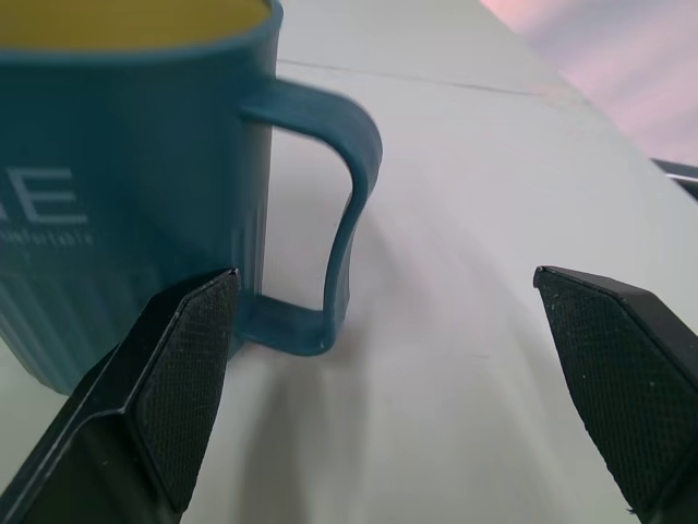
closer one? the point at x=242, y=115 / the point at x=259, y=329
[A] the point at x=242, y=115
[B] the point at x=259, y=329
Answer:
[A]
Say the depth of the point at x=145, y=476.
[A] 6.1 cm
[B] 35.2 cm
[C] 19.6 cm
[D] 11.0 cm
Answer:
[A]
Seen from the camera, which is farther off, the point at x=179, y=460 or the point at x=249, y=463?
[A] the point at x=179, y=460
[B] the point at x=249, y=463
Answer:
[B]
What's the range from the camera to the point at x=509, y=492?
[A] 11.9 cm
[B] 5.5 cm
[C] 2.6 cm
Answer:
[A]
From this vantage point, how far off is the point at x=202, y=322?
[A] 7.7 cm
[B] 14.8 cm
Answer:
[A]
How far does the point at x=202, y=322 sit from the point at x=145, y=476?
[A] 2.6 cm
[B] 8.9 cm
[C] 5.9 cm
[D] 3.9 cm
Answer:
[A]
